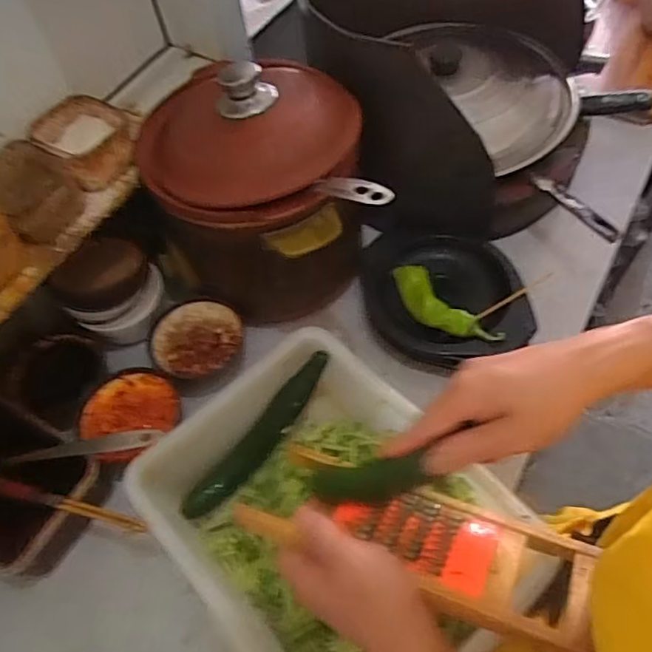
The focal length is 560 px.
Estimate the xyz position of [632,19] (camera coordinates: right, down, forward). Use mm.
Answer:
(524, -524, 960)

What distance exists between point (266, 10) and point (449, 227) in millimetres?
365

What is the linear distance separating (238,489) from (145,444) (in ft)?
0.377

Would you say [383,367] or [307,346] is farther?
[383,367]

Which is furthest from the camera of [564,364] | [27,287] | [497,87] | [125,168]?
[497,87]

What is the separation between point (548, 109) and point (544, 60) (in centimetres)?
9.8

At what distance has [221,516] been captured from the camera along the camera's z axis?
0.583 m

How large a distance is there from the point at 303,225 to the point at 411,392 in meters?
0.254

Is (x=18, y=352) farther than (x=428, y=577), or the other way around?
(x=18, y=352)

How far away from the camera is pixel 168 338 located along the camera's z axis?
26.54 inches

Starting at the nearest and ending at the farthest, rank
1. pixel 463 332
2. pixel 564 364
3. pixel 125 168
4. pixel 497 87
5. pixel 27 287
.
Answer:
pixel 564 364 → pixel 27 287 → pixel 125 168 → pixel 463 332 → pixel 497 87

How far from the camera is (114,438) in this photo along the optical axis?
546mm

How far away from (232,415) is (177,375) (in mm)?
106

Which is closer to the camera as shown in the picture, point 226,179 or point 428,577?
point 428,577

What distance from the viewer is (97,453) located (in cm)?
54.6

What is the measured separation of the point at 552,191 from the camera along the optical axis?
71.3 centimetres

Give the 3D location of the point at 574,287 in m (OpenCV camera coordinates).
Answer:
(0.315, -0.049, 0.712)

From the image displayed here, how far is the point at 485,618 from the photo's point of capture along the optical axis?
1.231 feet

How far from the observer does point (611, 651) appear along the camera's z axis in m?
0.279

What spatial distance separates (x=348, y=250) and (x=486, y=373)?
1.160 feet

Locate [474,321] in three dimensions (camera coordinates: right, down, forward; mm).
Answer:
(172, -6, 653)

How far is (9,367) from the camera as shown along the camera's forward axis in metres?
0.622

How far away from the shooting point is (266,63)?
63.0 cm
